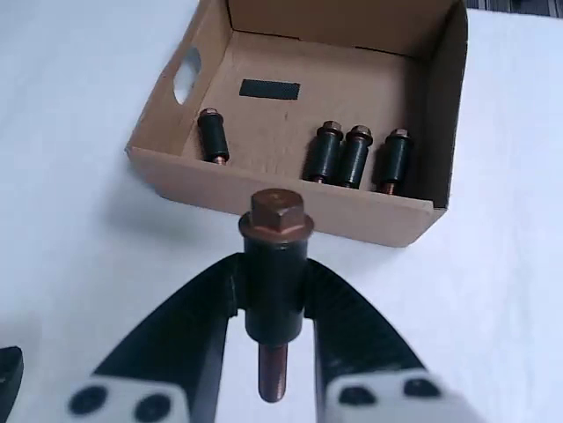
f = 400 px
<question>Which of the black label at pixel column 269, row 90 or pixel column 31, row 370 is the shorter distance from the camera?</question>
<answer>pixel column 31, row 370</answer>
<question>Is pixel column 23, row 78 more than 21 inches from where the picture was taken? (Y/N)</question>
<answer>N</answer>
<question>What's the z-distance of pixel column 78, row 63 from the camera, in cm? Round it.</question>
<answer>36 centimeters</answer>
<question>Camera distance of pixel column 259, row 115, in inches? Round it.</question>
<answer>13 inches</answer>
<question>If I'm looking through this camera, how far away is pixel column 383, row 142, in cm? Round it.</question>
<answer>30 centimeters</answer>
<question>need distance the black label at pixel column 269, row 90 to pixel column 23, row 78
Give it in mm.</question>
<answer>225 millimeters</answer>
